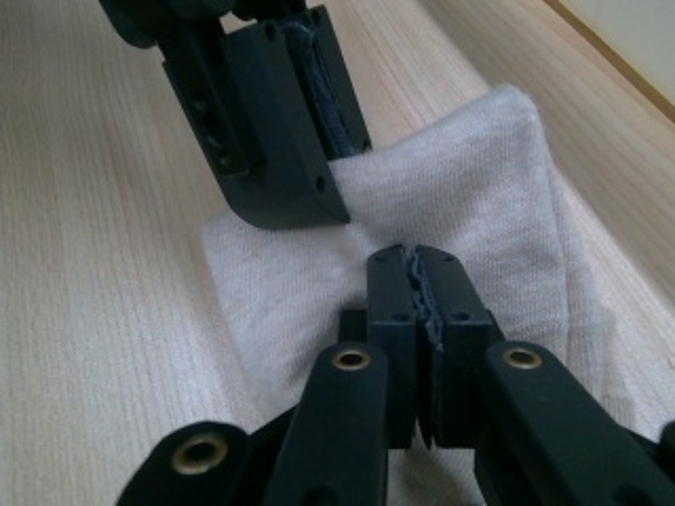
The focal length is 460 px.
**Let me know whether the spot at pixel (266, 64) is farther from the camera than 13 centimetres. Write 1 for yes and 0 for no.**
0

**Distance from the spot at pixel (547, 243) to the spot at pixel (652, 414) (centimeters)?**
5.4 centimetres

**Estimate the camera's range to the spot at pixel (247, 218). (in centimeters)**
9.9 centimetres

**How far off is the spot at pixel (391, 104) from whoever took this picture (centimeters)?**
15.7 centimetres

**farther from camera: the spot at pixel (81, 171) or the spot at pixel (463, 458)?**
the spot at pixel (81, 171)

